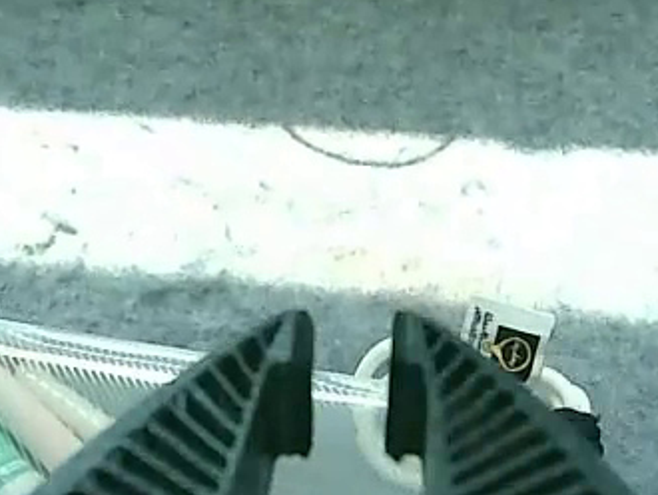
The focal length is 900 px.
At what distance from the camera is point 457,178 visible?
35.4 centimetres

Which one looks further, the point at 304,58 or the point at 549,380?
the point at 304,58

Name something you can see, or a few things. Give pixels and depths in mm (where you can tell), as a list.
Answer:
- tag [513,338]: 321 mm
- ring [369,424]

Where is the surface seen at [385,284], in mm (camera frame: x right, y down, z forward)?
(21, 13, 329)

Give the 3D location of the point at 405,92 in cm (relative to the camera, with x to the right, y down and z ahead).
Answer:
(3.2, -6.5, 37.3)

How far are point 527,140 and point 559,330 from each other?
8.4cm

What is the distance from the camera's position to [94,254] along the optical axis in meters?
0.329

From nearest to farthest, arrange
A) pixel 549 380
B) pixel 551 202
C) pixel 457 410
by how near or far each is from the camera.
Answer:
1. pixel 457 410
2. pixel 549 380
3. pixel 551 202

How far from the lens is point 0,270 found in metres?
0.325

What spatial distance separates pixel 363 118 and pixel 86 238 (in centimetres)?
11.8

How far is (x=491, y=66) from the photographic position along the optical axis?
15.06 inches

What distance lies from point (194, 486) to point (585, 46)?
33.6cm

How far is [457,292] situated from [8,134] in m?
0.182

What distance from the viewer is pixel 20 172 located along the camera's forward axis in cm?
34.4

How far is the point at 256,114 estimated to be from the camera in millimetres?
364

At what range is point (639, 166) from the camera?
362 millimetres

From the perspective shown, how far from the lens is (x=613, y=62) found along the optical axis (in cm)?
38.9
